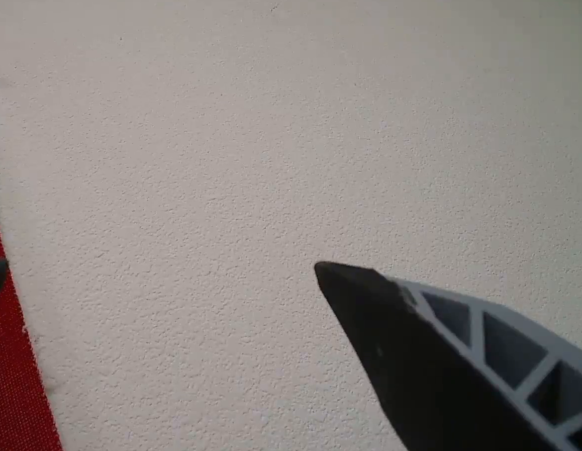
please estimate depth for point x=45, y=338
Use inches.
11.4 inches
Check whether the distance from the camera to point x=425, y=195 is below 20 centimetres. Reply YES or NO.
NO
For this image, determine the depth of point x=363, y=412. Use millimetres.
337 millimetres
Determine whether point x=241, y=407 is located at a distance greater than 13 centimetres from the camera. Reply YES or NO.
YES
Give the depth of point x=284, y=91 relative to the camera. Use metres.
0.555 metres
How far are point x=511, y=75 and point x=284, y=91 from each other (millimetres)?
401 millimetres
